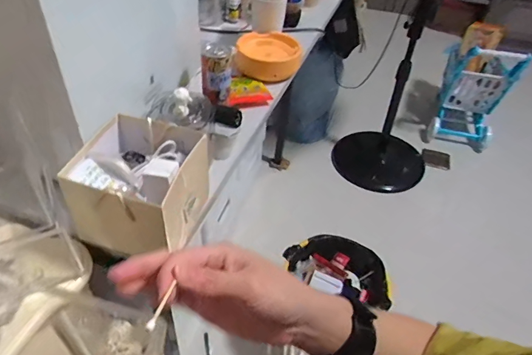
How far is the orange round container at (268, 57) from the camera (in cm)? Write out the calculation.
Edge pixels: (234, 57), (302, 57)
True span ~ 14.4 cm
Apparent span = 302 - 234 = 68 px
Focal length ~ 400 px
Distance = focal length * true span / apparent span = 400 * 14.4 / 68 = 84.7 cm
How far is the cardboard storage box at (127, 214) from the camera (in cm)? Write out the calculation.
Edge pixels: (57, 181), (209, 181)
True span ~ 20.0 cm
Apparent span = 209 - 57 = 152 px
Distance = focal length * true span / apparent span = 400 * 20.0 / 152 = 52.6 cm
